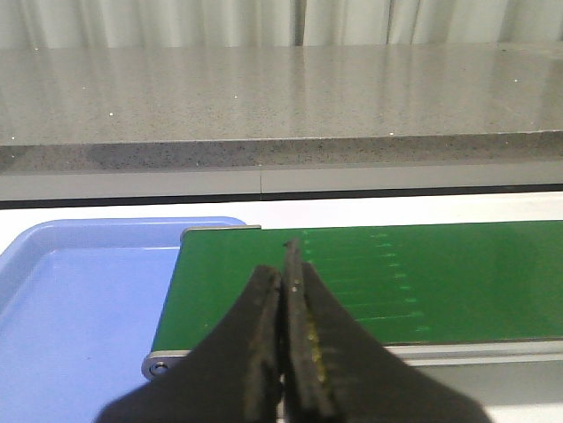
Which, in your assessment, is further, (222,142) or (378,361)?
(222,142)

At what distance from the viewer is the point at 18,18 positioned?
1.03 metres

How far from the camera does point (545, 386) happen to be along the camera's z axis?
1.194 feet

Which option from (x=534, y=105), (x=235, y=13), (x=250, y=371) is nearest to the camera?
(x=250, y=371)

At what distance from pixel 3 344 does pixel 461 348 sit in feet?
1.26

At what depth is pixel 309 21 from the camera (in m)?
1.07

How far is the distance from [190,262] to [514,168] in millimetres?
473

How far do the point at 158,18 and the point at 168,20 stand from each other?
0.078ft

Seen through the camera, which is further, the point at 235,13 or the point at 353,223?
the point at 235,13

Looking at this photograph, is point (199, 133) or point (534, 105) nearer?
point (199, 133)

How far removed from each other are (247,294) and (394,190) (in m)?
0.55

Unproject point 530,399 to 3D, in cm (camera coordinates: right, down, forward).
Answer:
(19.8, 14.9, 35.4)

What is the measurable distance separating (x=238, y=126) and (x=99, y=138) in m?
0.18

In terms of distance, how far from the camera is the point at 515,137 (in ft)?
1.91

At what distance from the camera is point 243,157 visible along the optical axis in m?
0.58

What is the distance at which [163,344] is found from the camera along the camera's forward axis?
314mm

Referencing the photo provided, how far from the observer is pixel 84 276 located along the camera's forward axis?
1.561 ft

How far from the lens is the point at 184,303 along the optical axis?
350mm

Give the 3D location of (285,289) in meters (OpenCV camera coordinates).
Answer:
(0.001, 0.019, 0.107)

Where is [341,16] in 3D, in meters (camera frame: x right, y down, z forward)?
(0.152, -0.491, 1.080)

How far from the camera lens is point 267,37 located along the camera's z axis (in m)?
1.09

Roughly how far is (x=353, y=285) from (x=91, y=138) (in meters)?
0.40

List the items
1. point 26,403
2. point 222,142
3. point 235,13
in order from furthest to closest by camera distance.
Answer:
point 235,13, point 222,142, point 26,403
